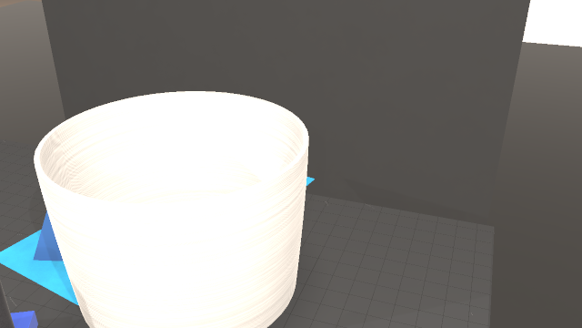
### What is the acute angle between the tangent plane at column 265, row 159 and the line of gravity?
4°.

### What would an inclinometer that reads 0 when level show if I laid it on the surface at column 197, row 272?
87°.

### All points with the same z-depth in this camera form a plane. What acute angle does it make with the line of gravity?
27°.

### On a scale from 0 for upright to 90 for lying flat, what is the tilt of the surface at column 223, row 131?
3°.

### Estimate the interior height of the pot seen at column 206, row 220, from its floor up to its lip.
0.15 m.

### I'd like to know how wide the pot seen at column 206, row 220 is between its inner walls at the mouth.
0.23 m.

